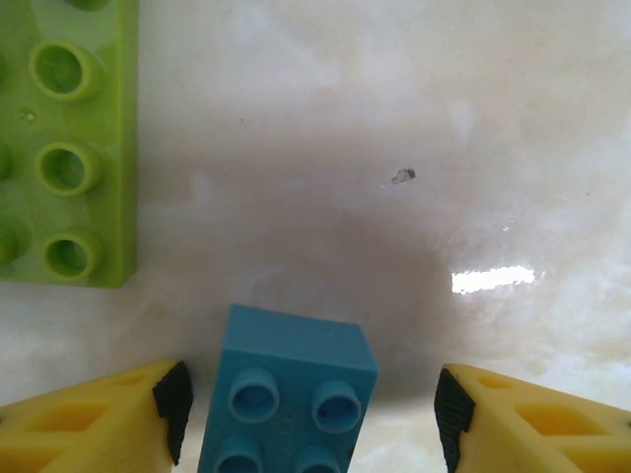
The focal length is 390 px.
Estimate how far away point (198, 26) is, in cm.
7.6
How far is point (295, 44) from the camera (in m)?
0.078
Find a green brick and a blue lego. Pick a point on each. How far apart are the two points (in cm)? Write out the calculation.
Green brick: pixel (69, 51), depth ≈ 6.4 cm
Blue lego: pixel (297, 376), depth ≈ 7.6 cm
Gap across the image ≈ 7.0 cm
Depth gap = 7.6 - 6.4 = 1.2 cm
Total distance = √(gap across the image² + depth gap²) = √(7.0² + 1.2²) = 7.1 cm
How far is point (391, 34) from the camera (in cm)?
8.0
